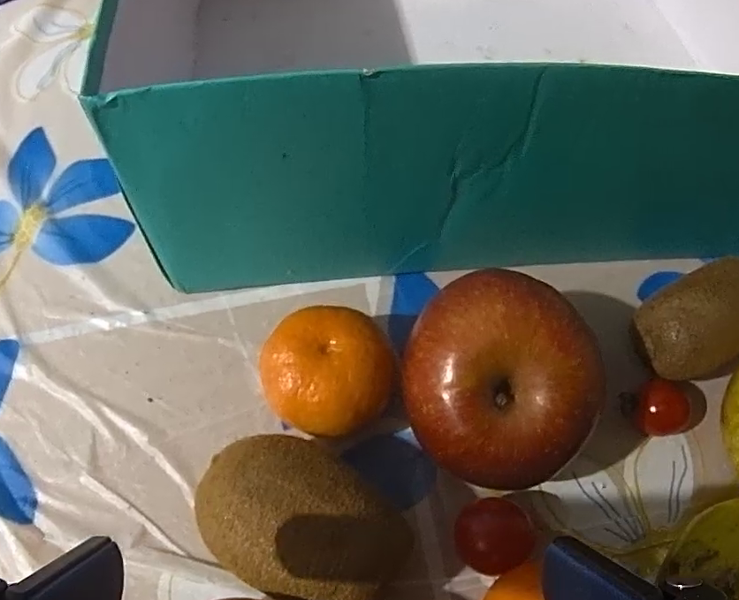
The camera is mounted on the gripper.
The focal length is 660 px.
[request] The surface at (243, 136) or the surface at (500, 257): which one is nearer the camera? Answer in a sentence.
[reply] For the surface at (243, 136) versus the surface at (500, 257), closer to the camera is the surface at (243, 136).
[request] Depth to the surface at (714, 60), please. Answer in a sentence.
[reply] The surface at (714, 60) sits 314 millimetres from the camera.
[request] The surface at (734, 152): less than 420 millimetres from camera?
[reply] Yes
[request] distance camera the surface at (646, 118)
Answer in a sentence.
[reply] Measured from the camera, the surface at (646, 118) is 183 millimetres away.
